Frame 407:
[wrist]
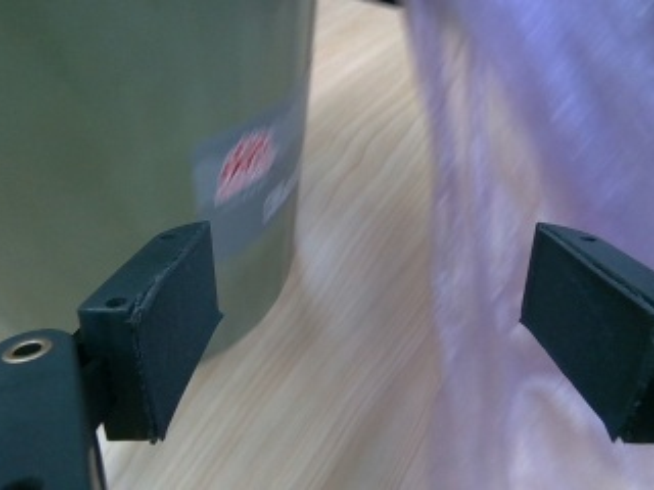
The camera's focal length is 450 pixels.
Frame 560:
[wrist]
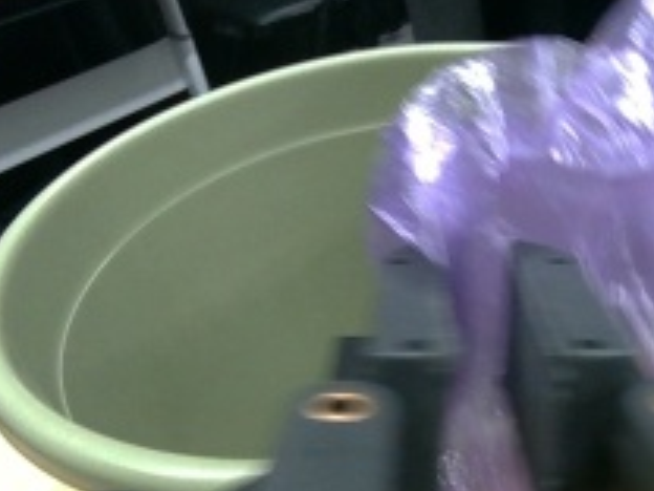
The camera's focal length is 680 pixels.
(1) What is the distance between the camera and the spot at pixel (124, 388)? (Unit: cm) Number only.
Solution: 23.7
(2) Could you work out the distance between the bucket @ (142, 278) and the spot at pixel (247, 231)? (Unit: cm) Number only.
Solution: 4.8
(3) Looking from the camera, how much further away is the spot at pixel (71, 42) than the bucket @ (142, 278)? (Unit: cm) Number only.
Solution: 174.1
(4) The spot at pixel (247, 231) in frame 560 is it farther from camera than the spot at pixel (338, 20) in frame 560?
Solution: no
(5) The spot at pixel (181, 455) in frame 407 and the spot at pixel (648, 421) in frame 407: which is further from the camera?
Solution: spot at pixel (181, 455) in frame 407
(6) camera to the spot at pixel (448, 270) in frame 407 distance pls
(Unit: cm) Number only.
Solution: 25.1
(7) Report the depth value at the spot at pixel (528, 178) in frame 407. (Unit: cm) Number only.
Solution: 30.7
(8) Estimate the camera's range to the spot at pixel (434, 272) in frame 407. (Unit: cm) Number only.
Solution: 25.0
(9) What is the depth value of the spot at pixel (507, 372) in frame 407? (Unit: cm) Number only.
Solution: 21.0
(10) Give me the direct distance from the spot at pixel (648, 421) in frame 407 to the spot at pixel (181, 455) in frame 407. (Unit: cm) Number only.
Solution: 16.9
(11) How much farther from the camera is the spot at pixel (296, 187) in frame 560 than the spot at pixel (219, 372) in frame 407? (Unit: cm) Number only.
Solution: 8.9
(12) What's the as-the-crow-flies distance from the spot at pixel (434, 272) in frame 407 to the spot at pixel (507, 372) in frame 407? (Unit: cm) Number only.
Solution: 6.6
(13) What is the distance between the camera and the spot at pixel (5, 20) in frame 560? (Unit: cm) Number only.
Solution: 190.6
